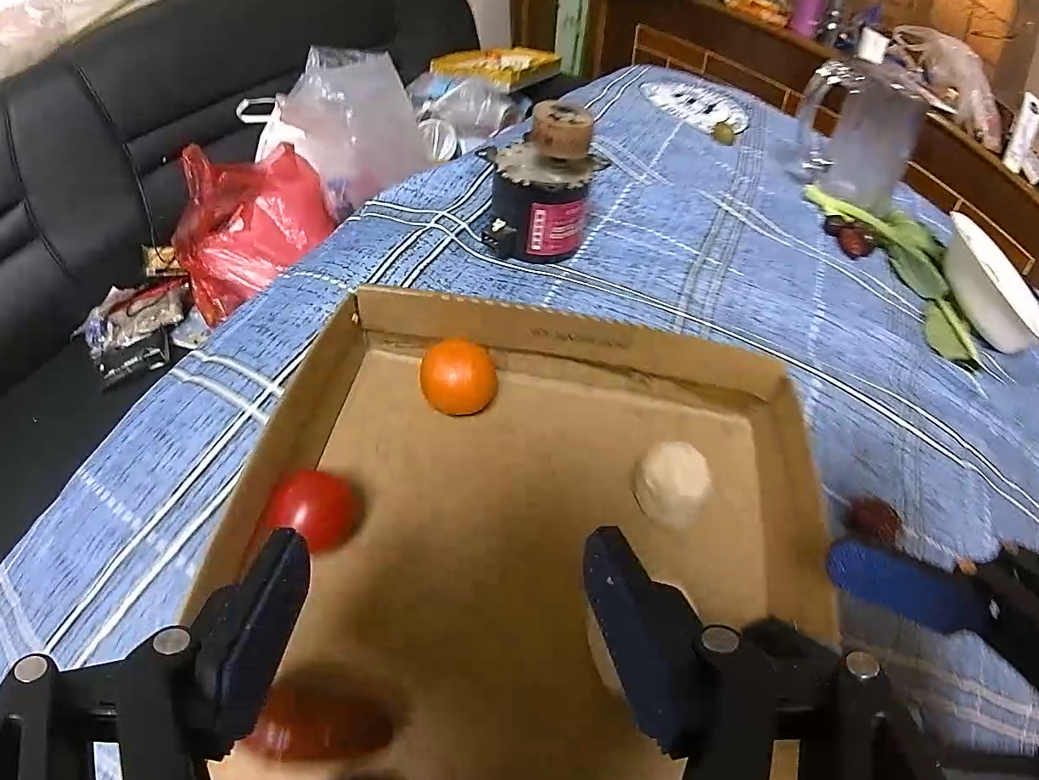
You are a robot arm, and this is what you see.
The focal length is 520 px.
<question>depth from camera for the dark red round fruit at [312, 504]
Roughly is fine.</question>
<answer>About 0.17 metres.</answer>
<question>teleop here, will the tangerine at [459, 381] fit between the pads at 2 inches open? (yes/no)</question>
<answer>yes</answer>
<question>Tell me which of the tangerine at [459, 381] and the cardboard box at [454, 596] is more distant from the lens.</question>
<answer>It's the tangerine.</answer>
